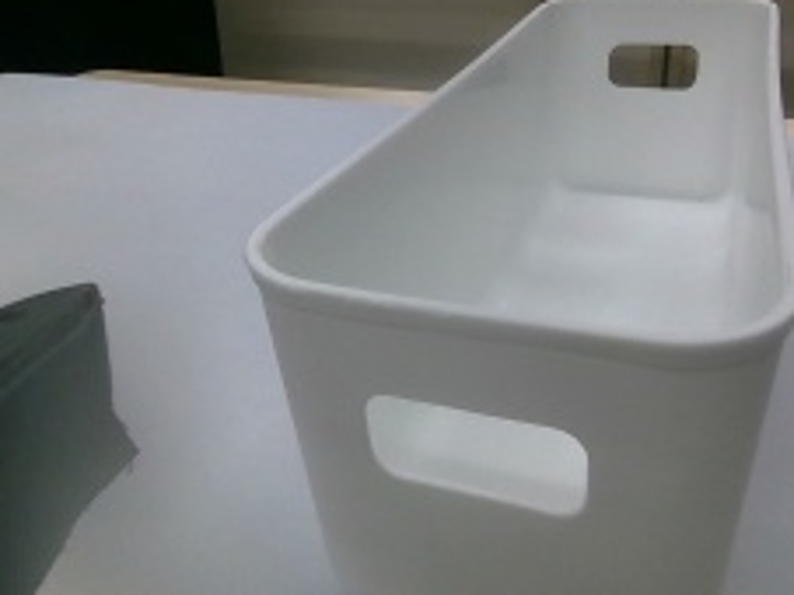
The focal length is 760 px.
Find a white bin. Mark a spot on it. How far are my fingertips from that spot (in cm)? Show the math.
Where the fingertips would meet: pixel (468, 301), depth ≈ 11.2 cm
White bin: pixel (529, 274), depth ≈ 31.8 cm
Ahead = object depth - fingertip depth = 31.8 - 11.2 = 20.6 cm
Right of the fingertips ≈ 4.2 cm
Down from the fingertips ≈ 0.1 cm
Distance = √(ahead² + right² + down²) = √(20.6² + 4.2² + 0.1²) = 21.0 cm
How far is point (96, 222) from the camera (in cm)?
39.9
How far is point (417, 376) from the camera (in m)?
0.132
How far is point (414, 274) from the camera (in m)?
0.228
